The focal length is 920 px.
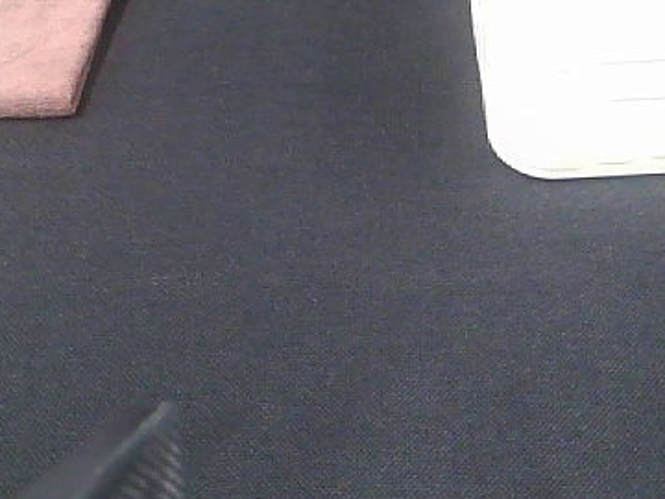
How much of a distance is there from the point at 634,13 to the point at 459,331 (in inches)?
6.13

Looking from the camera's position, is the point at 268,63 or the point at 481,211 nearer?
the point at 481,211

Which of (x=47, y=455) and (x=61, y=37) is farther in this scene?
(x=61, y=37)

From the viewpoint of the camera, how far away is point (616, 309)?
411mm

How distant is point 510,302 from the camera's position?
1.375 feet

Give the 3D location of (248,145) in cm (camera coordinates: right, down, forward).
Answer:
(-4.4, -5.5, 49.5)

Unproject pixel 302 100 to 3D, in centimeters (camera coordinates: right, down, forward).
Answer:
(-1.7, -8.2, 51.2)

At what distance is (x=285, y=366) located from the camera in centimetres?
40.9

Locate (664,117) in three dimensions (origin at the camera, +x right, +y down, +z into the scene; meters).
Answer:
(0.154, -0.062, 0.418)

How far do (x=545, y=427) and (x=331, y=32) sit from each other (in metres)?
0.278

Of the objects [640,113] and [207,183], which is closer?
[640,113]

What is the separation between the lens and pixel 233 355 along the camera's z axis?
1.360 ft

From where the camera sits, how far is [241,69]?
1.745ft

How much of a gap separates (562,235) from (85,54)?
287mm

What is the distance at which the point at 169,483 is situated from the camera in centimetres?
11.8

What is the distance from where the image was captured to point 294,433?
389 mm

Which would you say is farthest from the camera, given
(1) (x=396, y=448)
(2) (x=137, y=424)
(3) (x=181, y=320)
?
(3) (x=181, y=320)

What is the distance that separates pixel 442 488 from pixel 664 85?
201mm

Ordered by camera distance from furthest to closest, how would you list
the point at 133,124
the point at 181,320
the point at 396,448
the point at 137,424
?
1. the point at 133,124
2. the point at 181,320
3. the point at 396,448
4. the point at 137,424

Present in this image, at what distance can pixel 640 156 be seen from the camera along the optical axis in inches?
17.35

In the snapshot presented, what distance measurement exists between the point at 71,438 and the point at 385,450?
0.129 m

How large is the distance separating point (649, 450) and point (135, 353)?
8.78 inches

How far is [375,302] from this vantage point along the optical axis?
426mm
